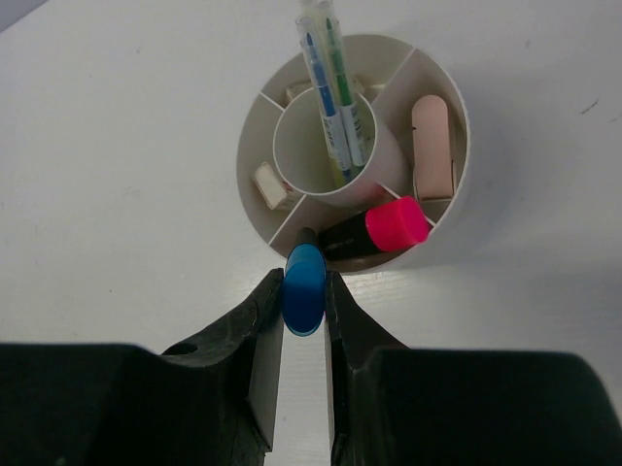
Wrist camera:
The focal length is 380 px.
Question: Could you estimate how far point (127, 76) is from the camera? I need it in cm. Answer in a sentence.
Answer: In camera coordinates, point (127, 76) has a depth of 44.3 cm.

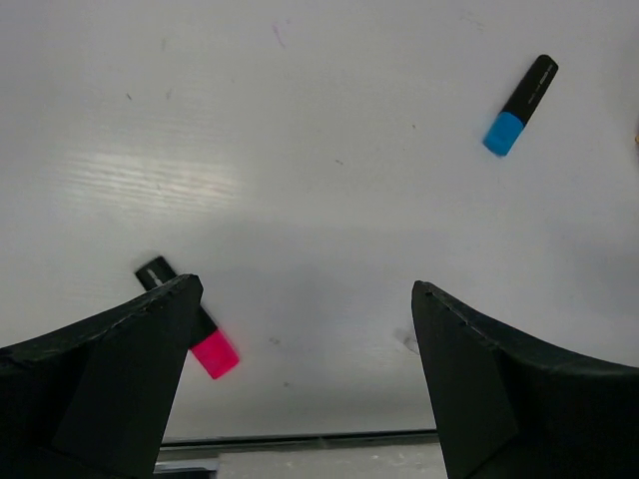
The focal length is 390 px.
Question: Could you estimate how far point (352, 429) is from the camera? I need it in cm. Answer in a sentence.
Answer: In camera coordinates, point (352, 429) has a depth of 35.4 cm.

